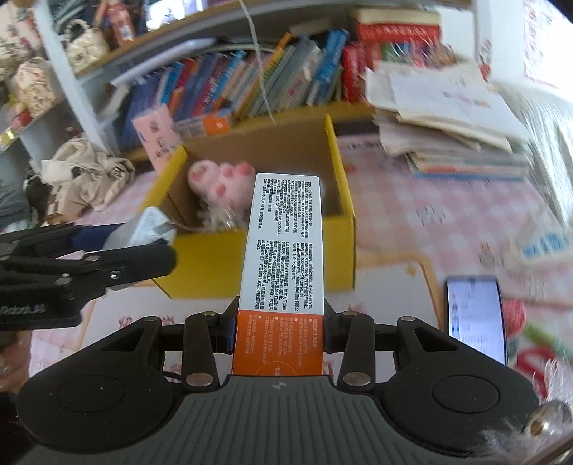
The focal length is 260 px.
I'd like to know the distance between the phone at (476, 314) and the white carton at (283, 243). Use m. Answer: Estimated: 0.252 meters.
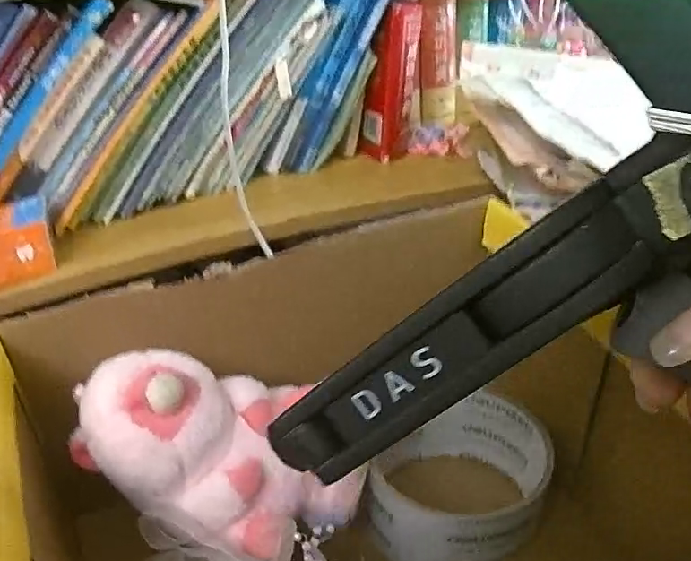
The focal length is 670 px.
I'd like to know the distance between the pink plush toy at (200, 447) and point (478, 482). Use m. Answer: Estimated: 0.153 meters.
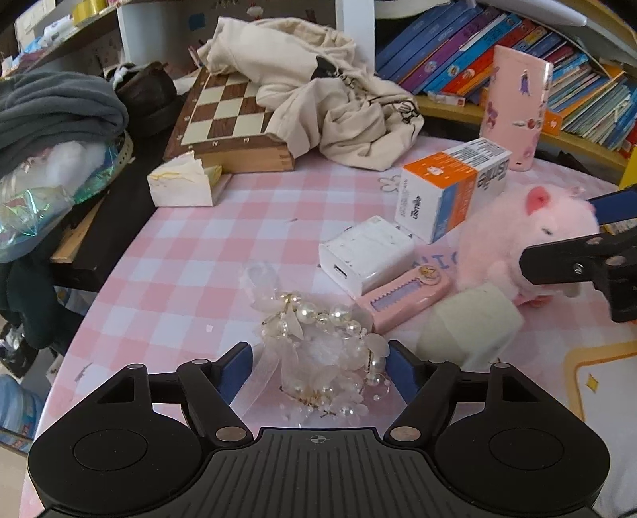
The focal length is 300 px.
I'd like to know the distance between the pale cream foam cube at (470, 327) and point (448, 128). Use m. Answer: Estimated: 0.406 meters.
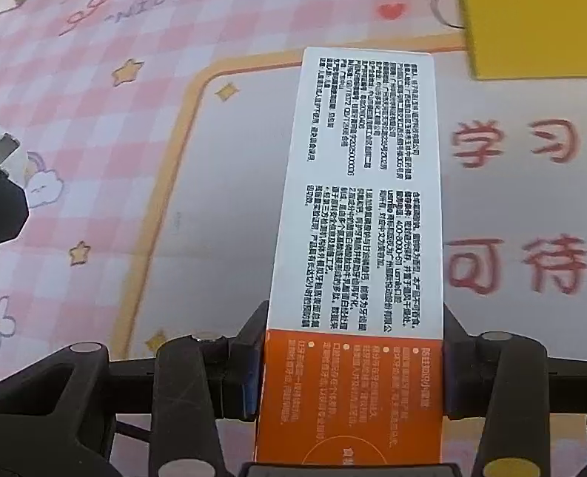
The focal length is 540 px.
I'd like to know the distance between point (465, 252) and point (530, 299). Use m. Answer: Estimated: 0.036 meters.
